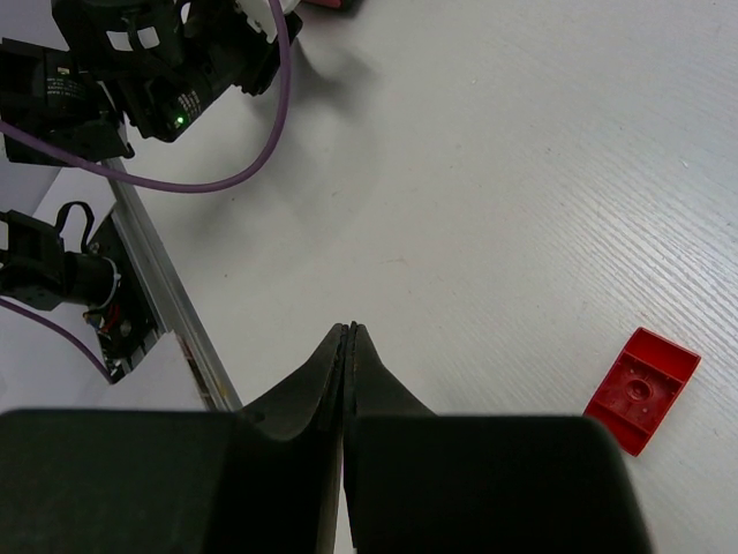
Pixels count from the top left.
### camera to the point at x=233, y=231 distance pls
[inches]
19.2

### What's the as-the-crow-flies distance from the point at x=534, y=283 to the point at x=233, y=231 in inches?
12.6

### What depth would a depth sensor at the camera report for the point at x=204, y=486 in inches?
1.2

### How far away does the point at x=251, y=394 sit from the point where this was shot in inches?
17.0

### What's the distance to the point at x=664, y=334 from the camera position in inches?
10.4

### Checking: how far is the point at x=534, y=283 from my camera right now in inches?
12.2

### What's the distance from my viewpoint to the point at x=12, y=320 in inches?
29.4

### how far away is the point at x=609, y=244 from the camera in this shot
[inches]
11.4

